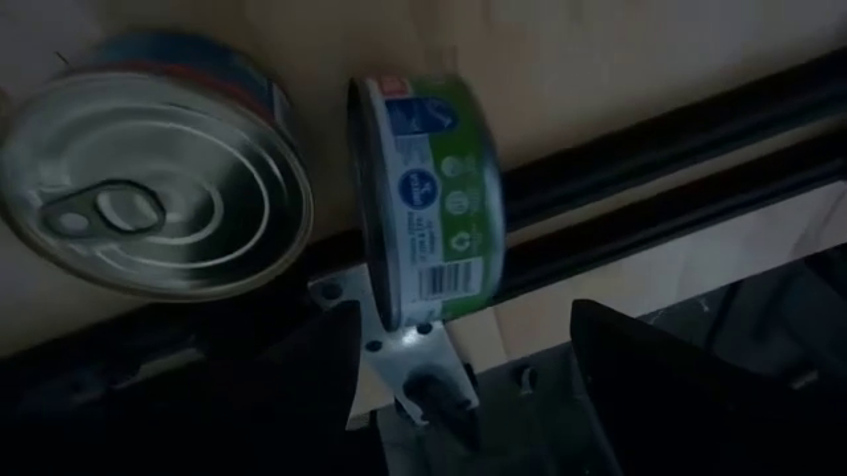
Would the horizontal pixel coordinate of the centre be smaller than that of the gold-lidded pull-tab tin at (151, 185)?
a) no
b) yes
a
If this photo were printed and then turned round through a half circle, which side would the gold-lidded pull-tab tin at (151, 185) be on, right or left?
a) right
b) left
a
